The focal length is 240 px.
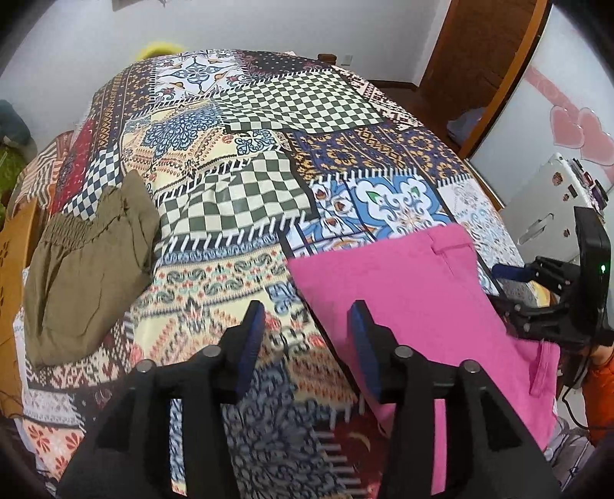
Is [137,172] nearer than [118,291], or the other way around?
[118,291]

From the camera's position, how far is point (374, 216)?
0.797ft

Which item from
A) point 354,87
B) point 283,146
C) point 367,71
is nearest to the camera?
point 283,146

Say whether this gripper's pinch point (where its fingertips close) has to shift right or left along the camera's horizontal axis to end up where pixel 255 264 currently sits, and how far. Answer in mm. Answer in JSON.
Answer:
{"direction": "left", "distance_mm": 43}

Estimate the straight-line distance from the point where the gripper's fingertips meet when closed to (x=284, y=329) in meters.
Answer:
0.043

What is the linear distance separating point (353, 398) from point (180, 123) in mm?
367

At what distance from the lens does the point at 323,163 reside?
271mm

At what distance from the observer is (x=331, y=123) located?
13.62 inches

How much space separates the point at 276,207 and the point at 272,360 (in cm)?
13.4

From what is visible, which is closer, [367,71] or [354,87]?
[354,87]

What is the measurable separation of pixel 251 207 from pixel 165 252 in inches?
3.55

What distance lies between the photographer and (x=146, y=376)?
57 mm

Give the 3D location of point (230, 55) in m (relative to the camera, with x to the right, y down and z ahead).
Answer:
(-0.188, -0.464, 0.407)

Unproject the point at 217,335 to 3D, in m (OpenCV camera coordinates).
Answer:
(-0.066, 0.064, 0.154)

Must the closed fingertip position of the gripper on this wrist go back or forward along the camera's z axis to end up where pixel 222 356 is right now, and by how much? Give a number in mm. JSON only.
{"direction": "back", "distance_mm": 58}

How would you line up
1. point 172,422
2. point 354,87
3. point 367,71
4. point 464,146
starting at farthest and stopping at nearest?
1. point 367,71
2. point 464,146
3. point 354,87
4. point 172,422

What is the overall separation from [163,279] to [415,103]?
2181 millimetres

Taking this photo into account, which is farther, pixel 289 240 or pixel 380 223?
pixel 380 223

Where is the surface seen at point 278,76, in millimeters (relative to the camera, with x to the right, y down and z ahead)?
(-60, -344, 384)

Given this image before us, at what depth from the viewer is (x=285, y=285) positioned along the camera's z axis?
0.185 metres

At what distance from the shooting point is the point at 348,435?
111 mm

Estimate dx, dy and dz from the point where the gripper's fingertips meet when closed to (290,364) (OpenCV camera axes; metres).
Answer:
(-0.012, 0.044, 0.015)

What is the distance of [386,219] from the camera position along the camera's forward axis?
24.6cm

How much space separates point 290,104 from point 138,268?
1.152ft

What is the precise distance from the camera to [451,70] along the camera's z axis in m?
1.245

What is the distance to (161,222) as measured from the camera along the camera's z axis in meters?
0.219

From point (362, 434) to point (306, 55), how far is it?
1.720m
